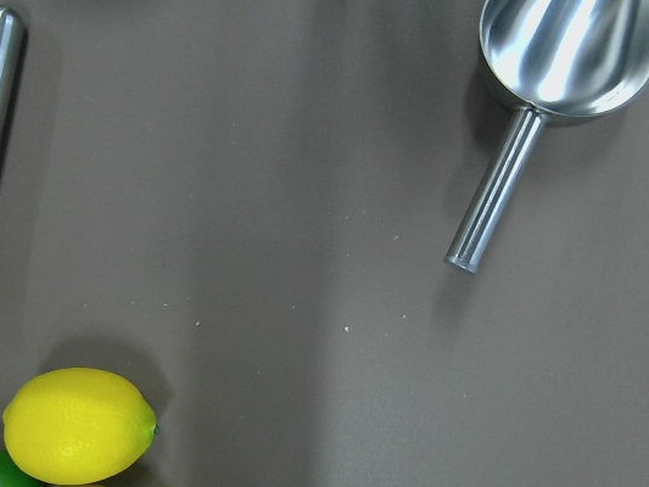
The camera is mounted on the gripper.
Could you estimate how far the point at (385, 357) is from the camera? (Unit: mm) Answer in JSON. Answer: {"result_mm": 353}
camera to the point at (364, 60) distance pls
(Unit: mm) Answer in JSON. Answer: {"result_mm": 354}
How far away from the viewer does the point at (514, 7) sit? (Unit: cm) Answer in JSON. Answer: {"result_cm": 31.9}
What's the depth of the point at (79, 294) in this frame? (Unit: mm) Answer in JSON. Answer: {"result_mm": 372}
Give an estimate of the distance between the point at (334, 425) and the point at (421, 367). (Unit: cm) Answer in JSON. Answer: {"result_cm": 6.7}
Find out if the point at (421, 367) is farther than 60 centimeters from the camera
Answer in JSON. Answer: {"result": false}
